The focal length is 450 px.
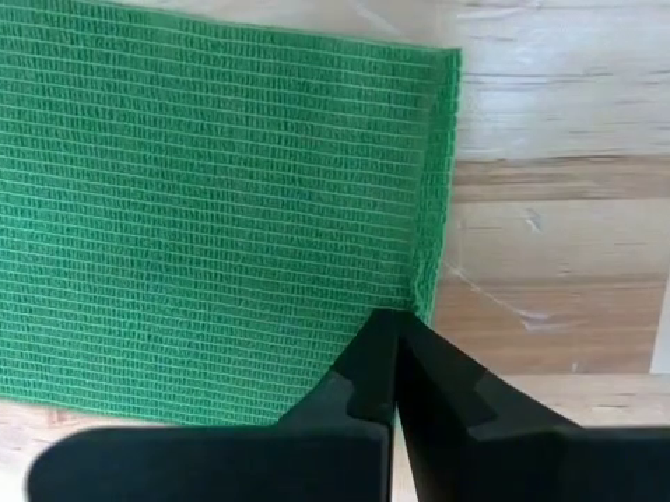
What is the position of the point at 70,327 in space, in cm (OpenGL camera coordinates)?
(-6.5, -1.9, -11.4)

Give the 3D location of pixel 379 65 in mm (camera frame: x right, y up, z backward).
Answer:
(9, 37, -89)

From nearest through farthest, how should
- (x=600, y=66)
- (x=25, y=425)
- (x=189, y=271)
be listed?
(x=600, y=66) → (x=189, y=271) → (x=25, y=425)

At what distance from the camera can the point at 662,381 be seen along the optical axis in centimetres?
10.6

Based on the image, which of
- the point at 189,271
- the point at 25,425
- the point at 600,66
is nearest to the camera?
the point at 600,66

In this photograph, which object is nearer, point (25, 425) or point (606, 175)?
point (606, 175)

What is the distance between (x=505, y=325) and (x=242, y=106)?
77mm

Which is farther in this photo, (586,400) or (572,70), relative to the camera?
(586,400)

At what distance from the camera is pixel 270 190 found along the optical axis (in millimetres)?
99

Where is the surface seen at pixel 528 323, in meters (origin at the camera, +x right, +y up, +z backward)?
(0.045, -0.017, -0.104)

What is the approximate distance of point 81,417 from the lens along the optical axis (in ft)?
0.403

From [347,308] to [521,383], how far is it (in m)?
0.047

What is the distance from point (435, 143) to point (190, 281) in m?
0.064

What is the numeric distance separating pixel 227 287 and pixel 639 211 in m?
0.093

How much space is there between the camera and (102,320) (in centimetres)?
11.2

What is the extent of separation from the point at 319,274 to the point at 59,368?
0.238 feet

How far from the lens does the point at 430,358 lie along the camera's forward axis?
79 millimetres

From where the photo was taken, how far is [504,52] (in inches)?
3.42

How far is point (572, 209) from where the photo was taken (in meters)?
0.095

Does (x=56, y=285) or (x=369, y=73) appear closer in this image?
(x=369, y=73)

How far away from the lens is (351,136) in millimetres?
94

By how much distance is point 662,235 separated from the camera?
95 millimetres

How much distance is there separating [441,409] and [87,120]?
9.2 centimetres
